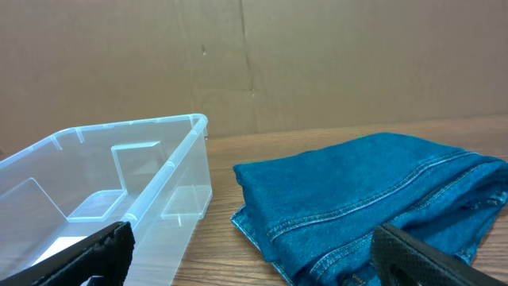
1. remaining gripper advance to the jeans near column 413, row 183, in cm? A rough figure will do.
Something like 18 cm.
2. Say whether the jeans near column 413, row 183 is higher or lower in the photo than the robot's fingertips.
The jeans near column 413, row 183 is higher in the photo.
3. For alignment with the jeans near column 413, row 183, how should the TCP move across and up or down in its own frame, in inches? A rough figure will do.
You'd move 7 in to the right and 4 in down.
